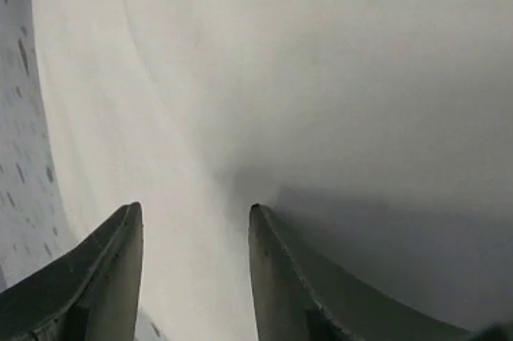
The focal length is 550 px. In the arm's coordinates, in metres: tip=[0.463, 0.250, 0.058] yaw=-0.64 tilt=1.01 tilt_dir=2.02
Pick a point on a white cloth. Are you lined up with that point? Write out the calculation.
White cloth: pixel (353, 18)
Going straight down, the gripper lands at: (251, 195)
Gap right in the picture ≈ 0.025 m
Gap up in the picture ≈ 0.056 m
Picture right, in the arm's axes = (cos(yaw), sin(yaw)) = (cos(-0.64), sin(-0.64)) = (0.802, -0.597)
Picture up, in the arm's axes = (-sin(yaw), cos(yaw)) = (0.597, 0.802)
Move = gap right × picture right + gap up × picture up = 0.025 × (0.802, -0.597) + 0.056 × (0.597, 0.802) = (0.053, 0.030) m
Target = tip + move = (0.463, 0.250) + (0.053, 0.030) = (0.516, 0.280) m
Length of the move = √(0.053² + 0.030²) = 0.061 m
Lined up (within 0.02 m)? 0.061 ≥ 0.02, so no
